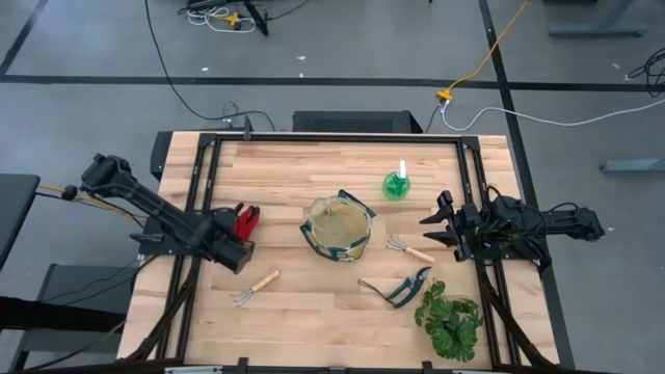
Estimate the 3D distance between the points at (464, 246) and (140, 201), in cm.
73.1
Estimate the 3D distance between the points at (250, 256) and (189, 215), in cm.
22.4
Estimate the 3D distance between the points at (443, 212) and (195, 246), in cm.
59.3
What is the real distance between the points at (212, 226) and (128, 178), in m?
0.194
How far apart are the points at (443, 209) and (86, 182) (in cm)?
82.3
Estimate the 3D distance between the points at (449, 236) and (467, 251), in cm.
5.5
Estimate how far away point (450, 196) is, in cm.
86.0
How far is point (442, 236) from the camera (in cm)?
82.4
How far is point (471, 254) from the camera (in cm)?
78.8
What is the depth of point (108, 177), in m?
0.713
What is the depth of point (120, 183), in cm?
66.8
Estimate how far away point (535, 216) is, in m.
0.858
